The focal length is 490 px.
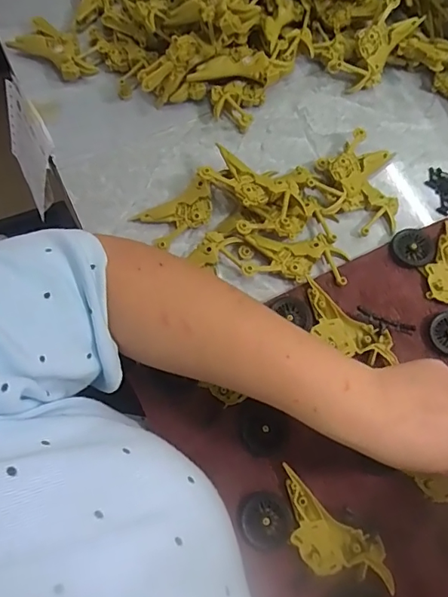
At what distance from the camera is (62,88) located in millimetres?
536

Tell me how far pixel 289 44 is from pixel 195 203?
0.21 meters

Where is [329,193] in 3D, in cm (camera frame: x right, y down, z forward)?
(10.0, -9.9, 46.0)

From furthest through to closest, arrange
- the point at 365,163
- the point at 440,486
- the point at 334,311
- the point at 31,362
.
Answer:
the point at 365,163 → the point at 334,311 → the point at 440,486 → the point at 31,362

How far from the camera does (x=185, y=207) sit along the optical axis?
18.08 inches

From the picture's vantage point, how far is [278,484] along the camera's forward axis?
38.1 centimetres

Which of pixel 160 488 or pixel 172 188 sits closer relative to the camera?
pixel 160 488

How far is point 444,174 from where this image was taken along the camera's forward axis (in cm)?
49.2

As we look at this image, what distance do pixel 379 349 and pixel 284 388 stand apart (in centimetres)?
13.5

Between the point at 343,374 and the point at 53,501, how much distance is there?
0.606 feet

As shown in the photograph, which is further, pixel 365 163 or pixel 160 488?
pixel 365 163

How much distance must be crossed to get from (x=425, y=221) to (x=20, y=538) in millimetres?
428

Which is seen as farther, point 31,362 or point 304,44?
point 304,44

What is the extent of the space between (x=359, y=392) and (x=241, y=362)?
77 mm

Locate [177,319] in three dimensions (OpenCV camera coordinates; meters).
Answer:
(-0.030, 0.013, 0.322)

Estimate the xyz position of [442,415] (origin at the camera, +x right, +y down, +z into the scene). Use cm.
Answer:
(13.8, 7.4, 31.3)

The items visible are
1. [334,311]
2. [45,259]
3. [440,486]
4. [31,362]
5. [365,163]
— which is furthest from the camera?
[365,163]

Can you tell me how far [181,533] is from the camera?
26.5 centimetres

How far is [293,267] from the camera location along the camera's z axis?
17.40 inches

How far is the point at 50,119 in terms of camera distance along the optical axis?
0.52m

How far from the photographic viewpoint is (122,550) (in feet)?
0.77

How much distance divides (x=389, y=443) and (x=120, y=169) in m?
0.35

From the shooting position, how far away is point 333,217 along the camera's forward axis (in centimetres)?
46.7
